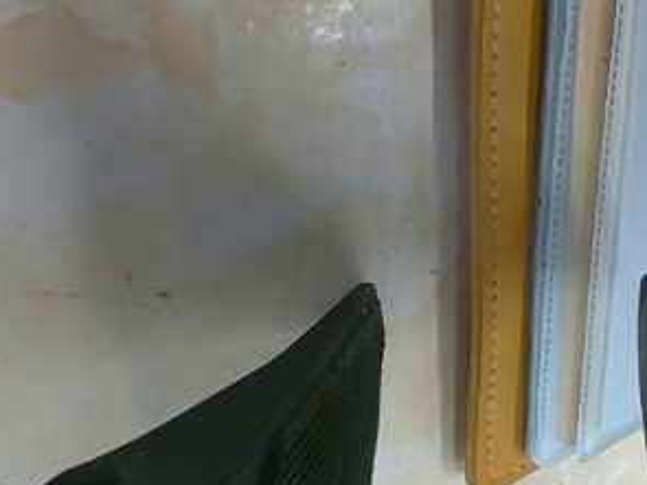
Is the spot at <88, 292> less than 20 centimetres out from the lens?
Yes.
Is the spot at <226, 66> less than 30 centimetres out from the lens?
Yes.
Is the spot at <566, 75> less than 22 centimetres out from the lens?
Yes.
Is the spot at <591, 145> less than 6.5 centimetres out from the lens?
No.
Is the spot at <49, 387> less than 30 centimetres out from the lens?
Yes.
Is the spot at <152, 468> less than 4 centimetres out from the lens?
No.
